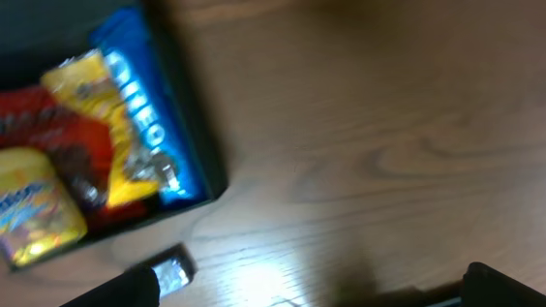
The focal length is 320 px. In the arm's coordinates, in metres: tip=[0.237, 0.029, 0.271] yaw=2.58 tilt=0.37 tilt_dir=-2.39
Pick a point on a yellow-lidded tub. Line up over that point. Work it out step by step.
Yellow-lidded tub: pixel (42, 221)
Where the gripper would land: (284, 184)
Gap right in the picture ≈ -0.210 m
Gap up in the picture ≈ -0.019 m
Picture right, in the arm's axes = (cos(yaw), sin(yaw)) = (cos(2.58), sin(2.58)) = (-0.846, 0.533)
Picture up, in the arm's axes = (-sin(yaw), cos(yaw)) = (-0.533, -0.846)
Move = gap right · picture right + gap up · picture up = -0.210 · (-0.846, 0.533) + (-0.019) · (-0.533, -0.846) = (0.188, -0.096) m
Goal = tip + move = (0.237, 0.029) + (0.188, -0.096) = (0.425, -0.067) m
Distance to move = √(0.188² + (-0.096)²) = 0.211 m
Lined up before moving (within 0.02 m)? 0.211 ≥ 0.02, so no
